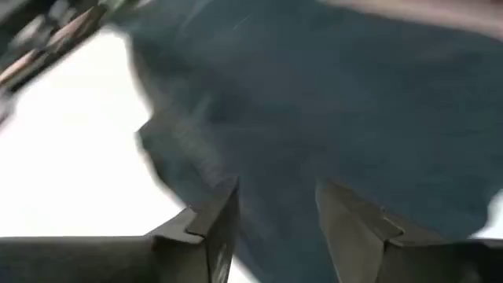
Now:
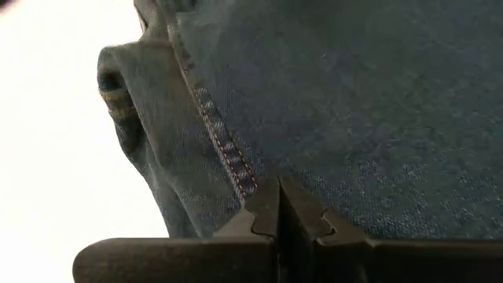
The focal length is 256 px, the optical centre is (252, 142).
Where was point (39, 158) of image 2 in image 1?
[84, 185]
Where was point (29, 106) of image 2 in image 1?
[68, 153]
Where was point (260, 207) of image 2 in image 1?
on the gripper
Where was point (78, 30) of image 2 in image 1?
[94, 96]
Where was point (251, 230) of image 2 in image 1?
on the gripper
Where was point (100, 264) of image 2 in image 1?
on the gripper
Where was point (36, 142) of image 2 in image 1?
[80, 176]
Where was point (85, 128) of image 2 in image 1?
[112, 163]
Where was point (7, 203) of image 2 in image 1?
[69, 215]
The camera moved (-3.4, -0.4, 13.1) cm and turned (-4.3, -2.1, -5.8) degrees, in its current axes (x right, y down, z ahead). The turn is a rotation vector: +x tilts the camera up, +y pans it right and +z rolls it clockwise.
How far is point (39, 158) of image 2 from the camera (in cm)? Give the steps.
Same point in image 1: (84, 185)
Lens distortion: small
Corrected for the turn = (84, 185) rotated by (4.3, 2.1, 5.8) degrees = (96, 149)
Shift in x = 96 - 39 = 57 px
Pixels from centre = 96 - 252 = -156 px
Depth = (focal length * move right - pixels from centre * move ahead) / shift = (256 * (-3.4) - (-156) * 13.1) / 57 = (-870.4 - (-2043.6)) / 57 = 1173.2 / 57 = 20.6 cm
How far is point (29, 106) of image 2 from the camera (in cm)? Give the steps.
Same point in image 1: (68, 153)
Lens distortion: small
Corrected for the turn = (68, 153) rotated by (4.3, 2.1, 5.8) degrees = (82, 116)
Shift in x = 82 - 29 = 53 px
Pixels from centre = 82 - 252 = -170 px
Depth = (focal length * move right - pixels from centre * move ahead) / shift = (256 * (-3.4) - (-170) * 13.1) / 53 = (-870.4 - (-2227)) / 53 = 1356.6 / 53 = 25.6 cm
